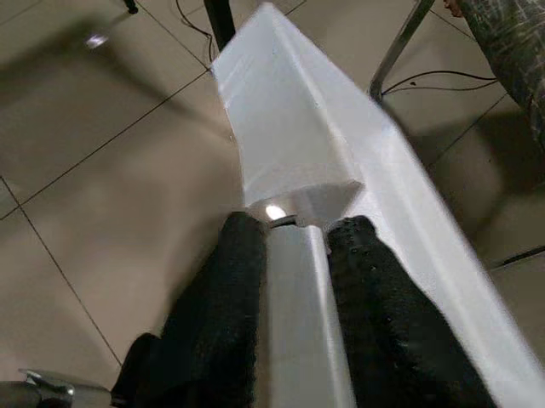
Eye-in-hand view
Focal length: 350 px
Estimate the distance that separates the surface at (x=290, y=167) and the surface at (x=330, y=239). Reply in plain English.
Answer:
About 3 cm apart.
Please tell me the depth of the surface at (x=186, y=118) as seen from the camera. Reply in plain English.
Answer:
Roughly 83 cm from the viewpoint.
What depth does the camera see the surface at (x=111, y=63) at? Reply in plain English.
Answer:
The depth is 89 cm.
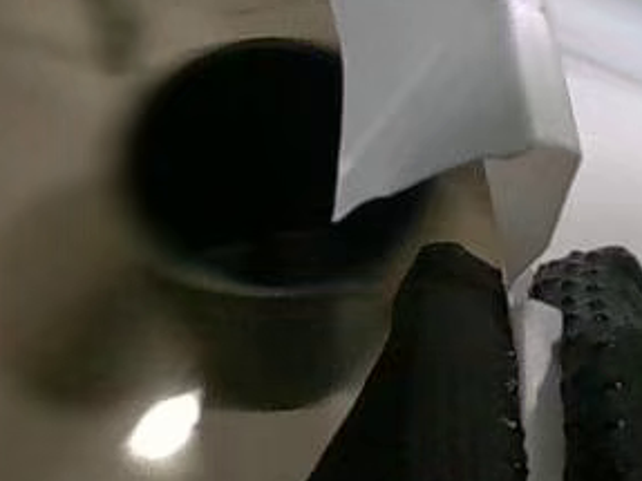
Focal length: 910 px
Estimate the distance that separates the surface at (x=444, y=385) and the surface at (x=564, y=180). Reply in plain English.
Answer:
About 3 cm apart.
Please tell me the depth of the surface at (x=511, y=16) as seen from the camera. Reply in plain English.
Answer:
Roughly 9 cm from the viewpoint.
What depth does the camera see the surface at (x=119, y=347) at? Reply in plain English.
Answer:
The depth is 95 cm.
